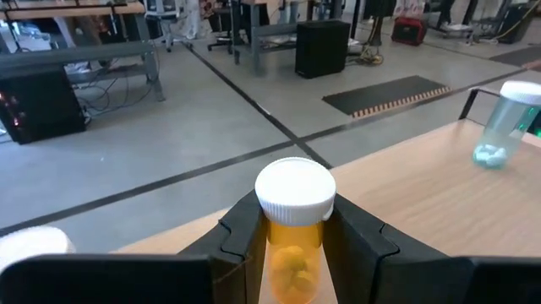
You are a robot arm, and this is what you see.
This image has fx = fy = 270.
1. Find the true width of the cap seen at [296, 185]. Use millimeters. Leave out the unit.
26
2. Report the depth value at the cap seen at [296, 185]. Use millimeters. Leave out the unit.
91
